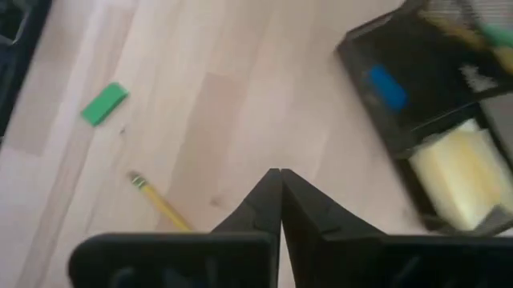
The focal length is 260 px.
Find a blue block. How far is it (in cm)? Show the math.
Pixel: (386, 86)
Opposite edges: (370, 69), (404, 107)
Apparent size = sqrt((404 - 370)^2 + (107 - 69)^2) = 51 px
True size ≈ 4.6 cm
Distance from the camera = focal length * true size / apparent size = 260 * 4.6 / 51 = 23.5 cm
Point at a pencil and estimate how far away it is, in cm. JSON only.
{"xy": [161, 203], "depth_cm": 26.5}
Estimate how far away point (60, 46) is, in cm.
28.2
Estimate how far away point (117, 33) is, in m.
0.280
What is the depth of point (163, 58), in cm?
27.5
